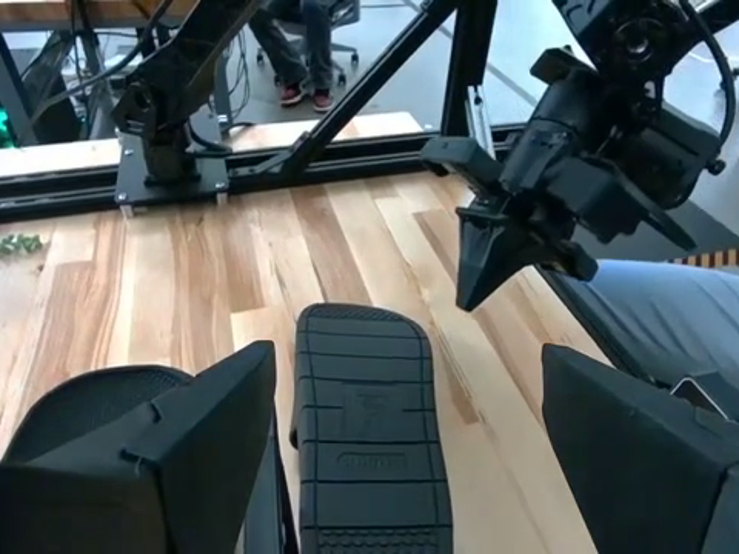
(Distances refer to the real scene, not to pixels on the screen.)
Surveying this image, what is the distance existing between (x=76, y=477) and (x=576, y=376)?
0.253ft

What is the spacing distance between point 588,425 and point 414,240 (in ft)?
1.58

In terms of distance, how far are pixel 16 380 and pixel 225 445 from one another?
16.72 inches

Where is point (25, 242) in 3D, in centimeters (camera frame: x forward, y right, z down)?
(53.3, -37.0, -3.7)

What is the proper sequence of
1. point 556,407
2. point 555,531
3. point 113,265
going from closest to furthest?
point 556,407
point 555,531
point 113,265

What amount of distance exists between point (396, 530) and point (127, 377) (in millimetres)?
189

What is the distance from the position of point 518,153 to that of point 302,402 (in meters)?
0.23

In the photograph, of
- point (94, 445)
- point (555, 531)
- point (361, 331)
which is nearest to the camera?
point (94, 445)

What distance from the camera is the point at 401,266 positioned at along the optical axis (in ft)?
1.74

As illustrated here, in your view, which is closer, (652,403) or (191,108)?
(652,403)

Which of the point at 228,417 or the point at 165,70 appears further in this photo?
the point at 165,70

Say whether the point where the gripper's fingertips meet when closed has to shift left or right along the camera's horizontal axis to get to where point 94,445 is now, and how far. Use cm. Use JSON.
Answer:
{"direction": "left", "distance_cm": 4.5}

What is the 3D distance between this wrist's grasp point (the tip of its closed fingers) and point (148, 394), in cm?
13.1

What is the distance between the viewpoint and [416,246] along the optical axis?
55.5 centimetres

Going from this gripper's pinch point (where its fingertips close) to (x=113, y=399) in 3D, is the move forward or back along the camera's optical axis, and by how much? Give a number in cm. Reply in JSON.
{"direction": "forward", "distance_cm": 8.2}

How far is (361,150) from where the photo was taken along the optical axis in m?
0.69

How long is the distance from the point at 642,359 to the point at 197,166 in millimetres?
531

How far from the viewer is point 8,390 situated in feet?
1.30

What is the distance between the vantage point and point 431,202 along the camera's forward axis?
2.045ft

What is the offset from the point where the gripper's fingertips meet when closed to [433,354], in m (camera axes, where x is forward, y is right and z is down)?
(0.332, 0.046, 0.049)

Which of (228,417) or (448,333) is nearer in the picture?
(228,417)

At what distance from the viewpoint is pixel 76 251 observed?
527 millimetres

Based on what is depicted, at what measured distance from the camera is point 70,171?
0.62 m

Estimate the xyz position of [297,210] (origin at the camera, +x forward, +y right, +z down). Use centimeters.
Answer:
(59.9, -8.6, -8.0)

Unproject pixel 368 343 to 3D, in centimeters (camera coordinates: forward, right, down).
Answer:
(40.2, -0.1, 5.4)

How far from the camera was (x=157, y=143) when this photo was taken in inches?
22.44

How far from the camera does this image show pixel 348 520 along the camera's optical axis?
299mm
